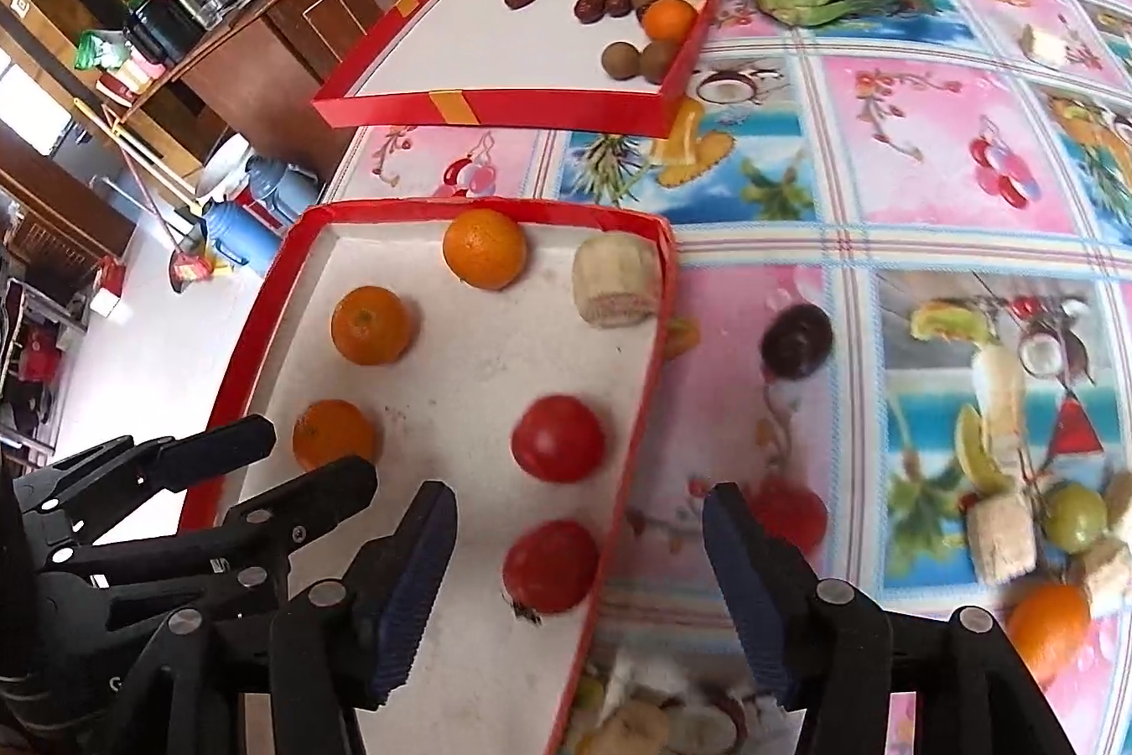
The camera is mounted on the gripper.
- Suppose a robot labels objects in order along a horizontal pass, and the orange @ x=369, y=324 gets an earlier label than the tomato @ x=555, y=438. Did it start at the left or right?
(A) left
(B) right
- (A) left
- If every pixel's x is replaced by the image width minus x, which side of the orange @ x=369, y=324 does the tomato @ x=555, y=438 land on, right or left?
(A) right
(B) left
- (B) left
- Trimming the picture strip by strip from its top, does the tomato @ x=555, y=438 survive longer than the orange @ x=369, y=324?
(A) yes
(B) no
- (A) yes
